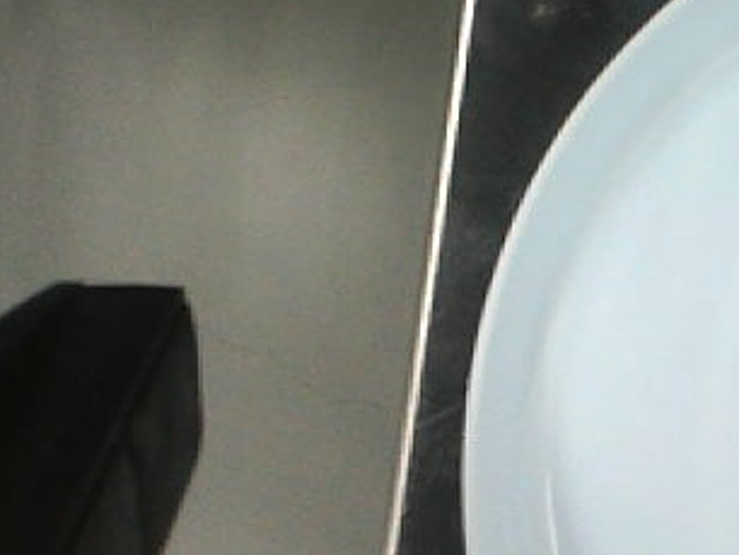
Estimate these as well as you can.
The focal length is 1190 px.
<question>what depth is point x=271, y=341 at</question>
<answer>1056 mm.</answer>
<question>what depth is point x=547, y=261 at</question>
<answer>190 mm.</answer>
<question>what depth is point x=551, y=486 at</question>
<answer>194 mm.</answer>
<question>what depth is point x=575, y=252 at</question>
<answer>192 mm.</answer>
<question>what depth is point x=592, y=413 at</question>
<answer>195 mm.</answer>
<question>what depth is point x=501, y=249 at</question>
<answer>203 mm.</answer>
